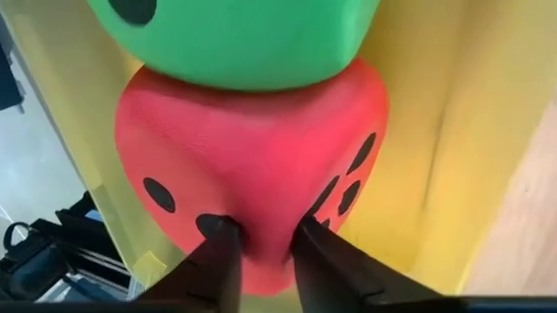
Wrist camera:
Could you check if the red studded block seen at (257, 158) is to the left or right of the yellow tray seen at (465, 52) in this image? left
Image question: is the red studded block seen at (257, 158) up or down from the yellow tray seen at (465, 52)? down
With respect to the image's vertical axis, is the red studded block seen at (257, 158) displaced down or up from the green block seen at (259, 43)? down
